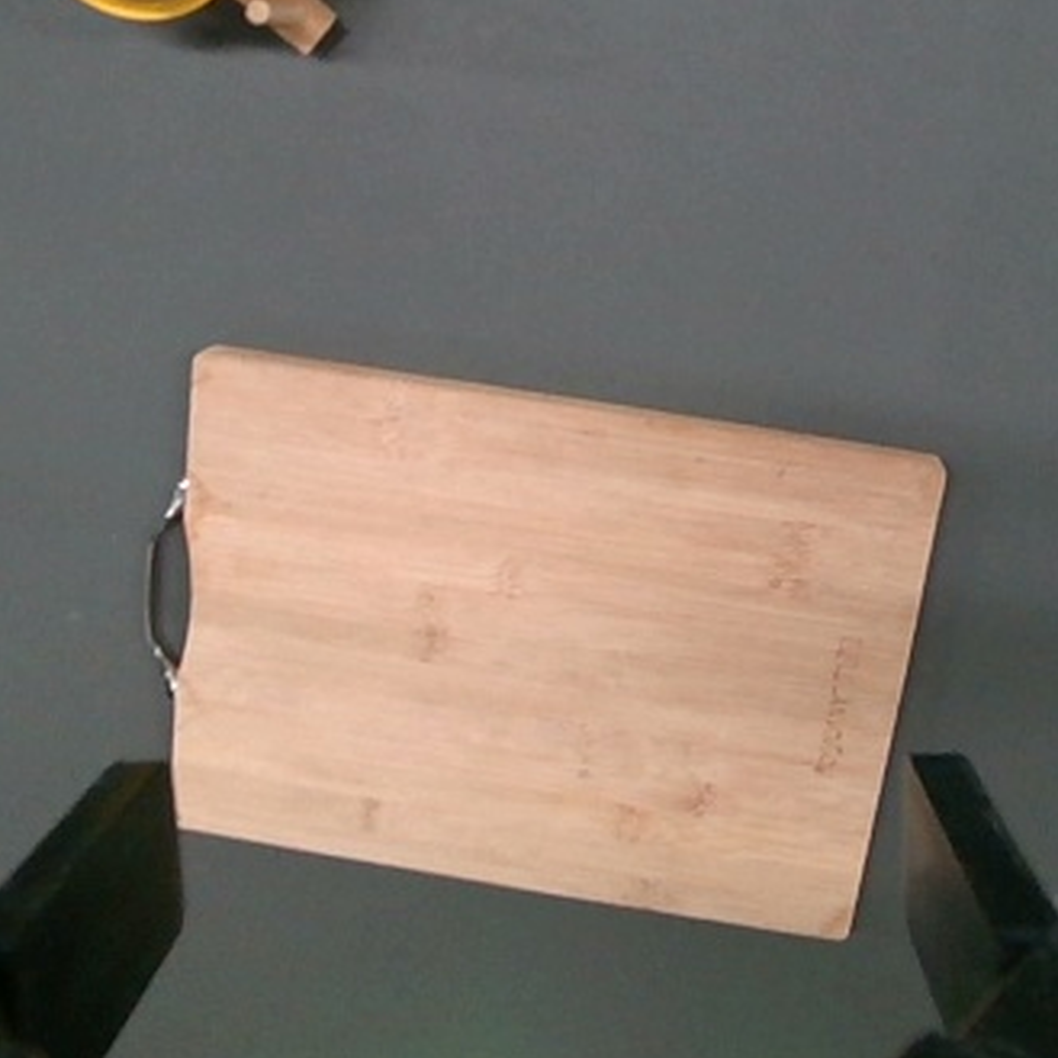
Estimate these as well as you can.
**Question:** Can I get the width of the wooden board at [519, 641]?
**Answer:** Looks like 0.324 m.

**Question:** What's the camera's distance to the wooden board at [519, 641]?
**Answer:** Estimated at 0.564 m.

